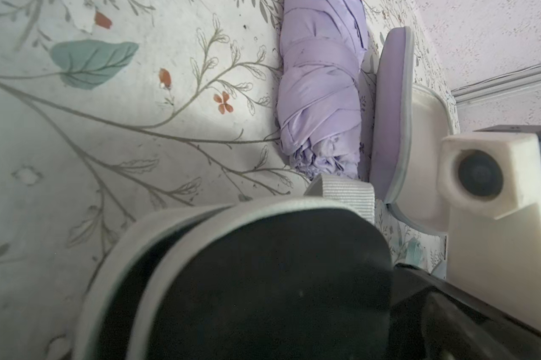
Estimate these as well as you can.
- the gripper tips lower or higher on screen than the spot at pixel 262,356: Higher
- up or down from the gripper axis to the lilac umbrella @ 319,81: Up
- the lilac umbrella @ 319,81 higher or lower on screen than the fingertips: Higher
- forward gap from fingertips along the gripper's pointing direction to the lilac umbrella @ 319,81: 10 centimetres
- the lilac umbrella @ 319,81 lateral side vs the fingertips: Right
